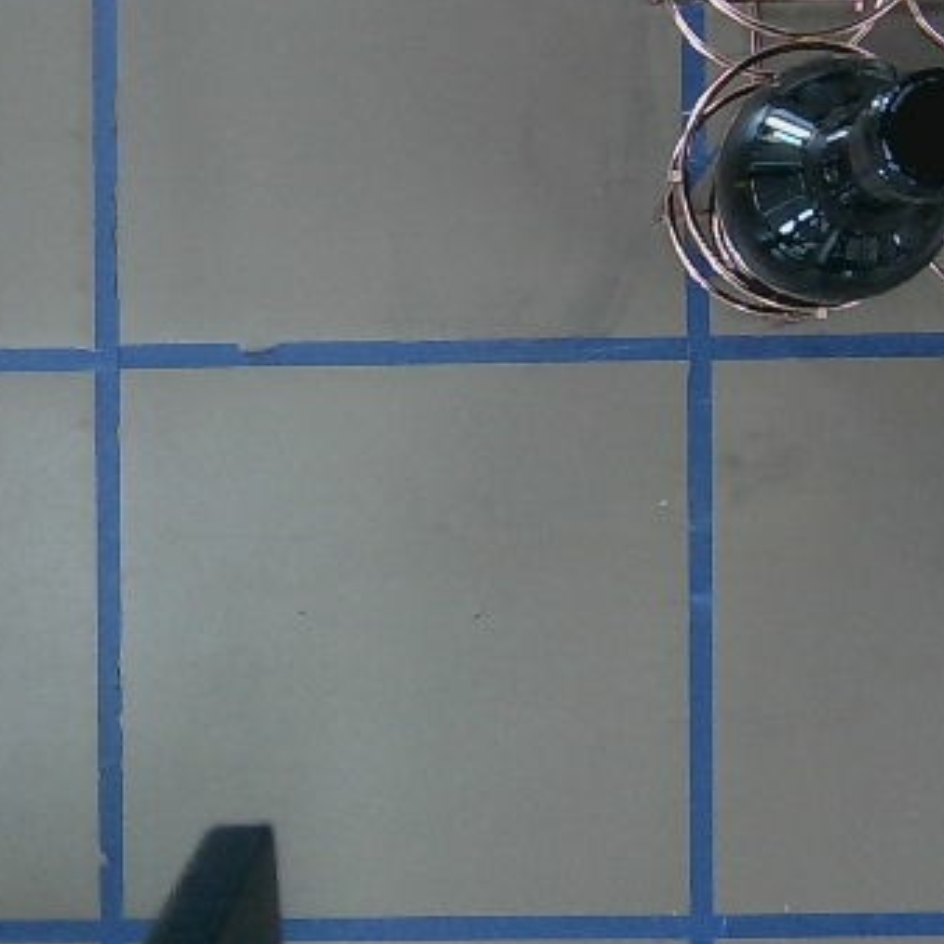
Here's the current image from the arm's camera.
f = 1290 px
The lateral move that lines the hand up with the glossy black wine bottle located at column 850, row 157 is 5.6 cm right.
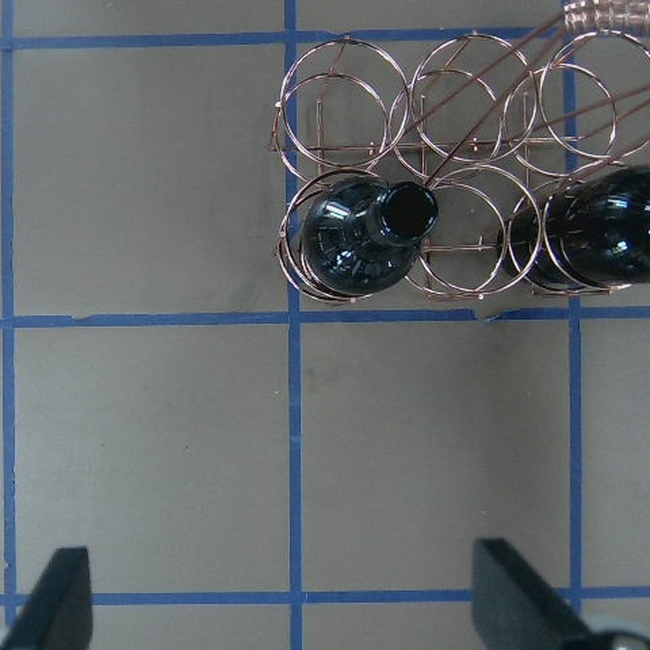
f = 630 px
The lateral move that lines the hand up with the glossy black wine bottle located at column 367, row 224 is 5.3 cm right.
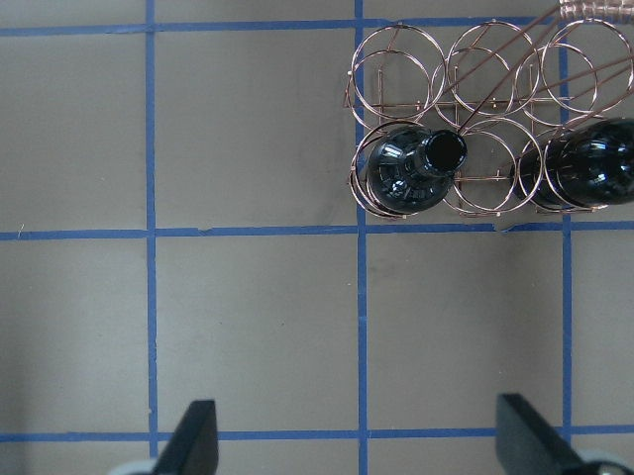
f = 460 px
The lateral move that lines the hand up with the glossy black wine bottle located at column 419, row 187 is 6.4 cm right.
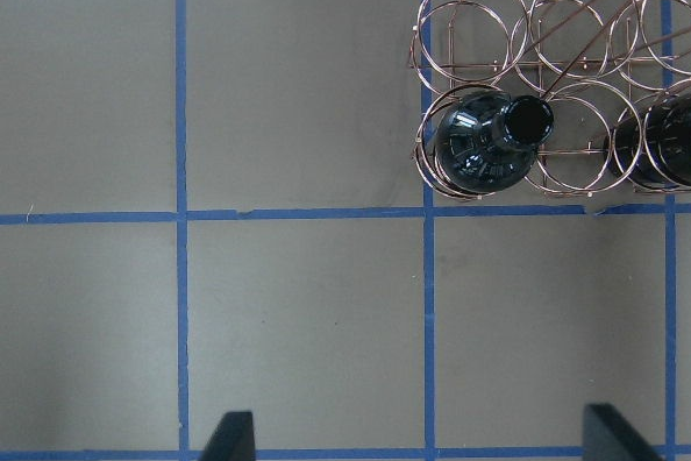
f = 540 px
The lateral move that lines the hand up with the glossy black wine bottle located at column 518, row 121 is 6.2 cm right.
